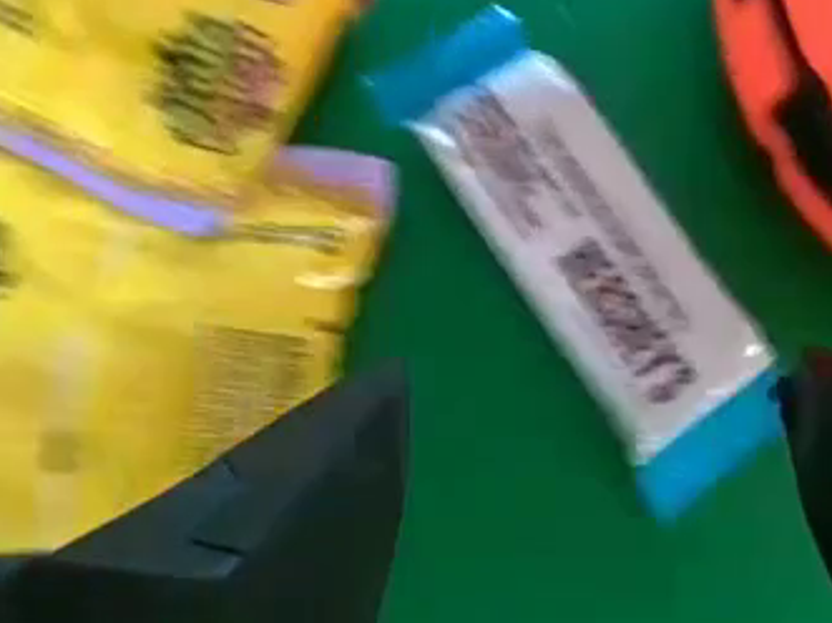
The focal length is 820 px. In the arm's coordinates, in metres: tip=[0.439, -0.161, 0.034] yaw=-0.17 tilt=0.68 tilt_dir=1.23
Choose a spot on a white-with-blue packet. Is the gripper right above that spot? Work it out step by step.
White-with-blue packet: at (576, 260)
Where the gripper would land: (561, 414)
Offset right in the image ≈ 0.002 m
Offset up in the image ≈ 0.026 m
Image right, in the arm's axes = (cos(yaw), sin(yaw)) = (cos(-0.17), sin(-0.17)) = (0.986, -0.169)
Image up, in the arm's axes = (-sin(yaw), cos(yaw)) = (0.169, 0.986)
Move = offset right * image right + offset up * image up = 0.002 * (0.986, -0.169) + 0.026 * (0.169, 0.986) = (0.006, 0.025) m
New position = tip + move = (0.439, -0.161) + (0.006, 0.025) = (0.445, -0.136) m
Distance to move = sqrt(0.006^2 + 0.025^2) = 0.026 m
Lined up (within 0.02 m)? 0.026 >= 0.02, so no
